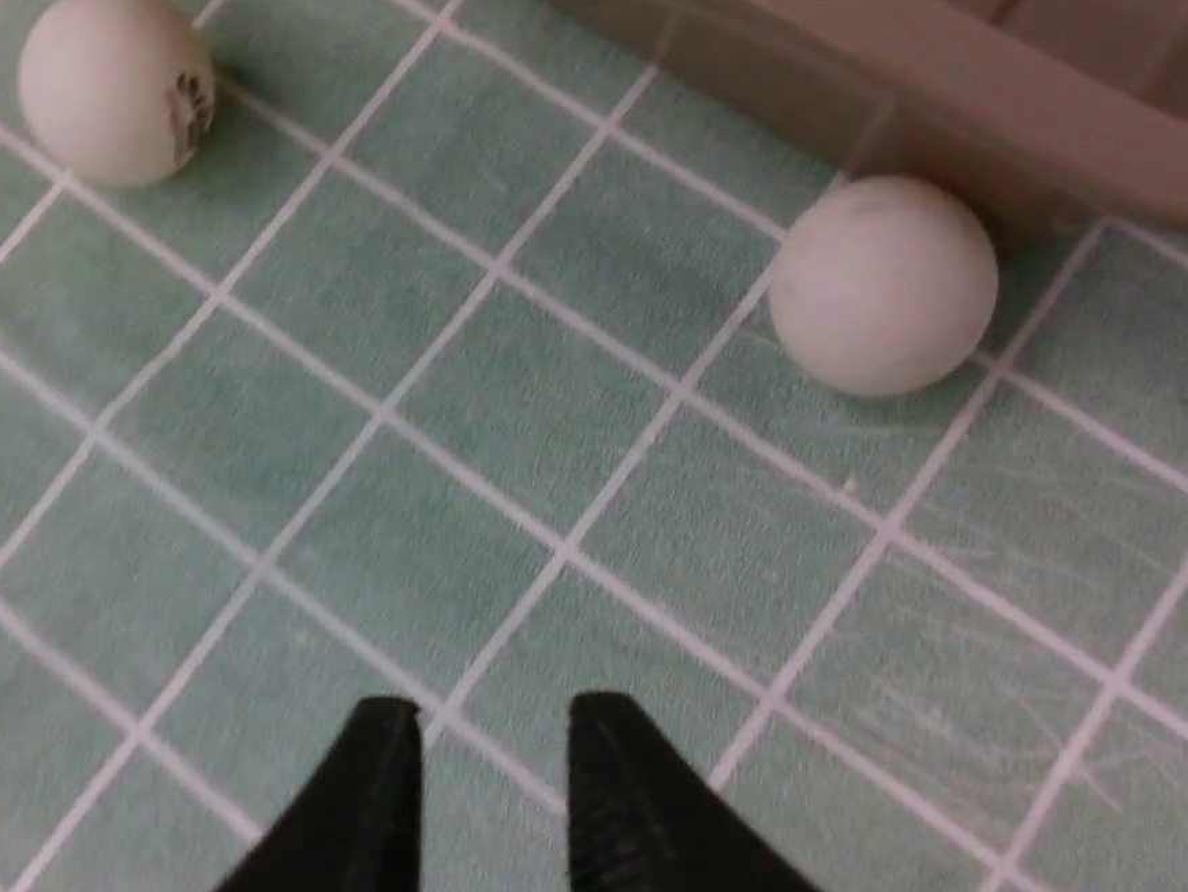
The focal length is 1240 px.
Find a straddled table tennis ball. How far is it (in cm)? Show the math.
Pixel: (888, 269)
Opposite edges: (831, 387), (936, 187)
Apparent span = √((936 − 831)² + (387 − 187)²) = 226 px
Physical span ≈ 3.9 cm
Depth = focal length × physical span / apparent span = 1240 × 3.9 / 226 = 21.4 cm
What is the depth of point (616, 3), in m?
0.250
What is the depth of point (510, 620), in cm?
24.6
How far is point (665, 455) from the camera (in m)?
0.251
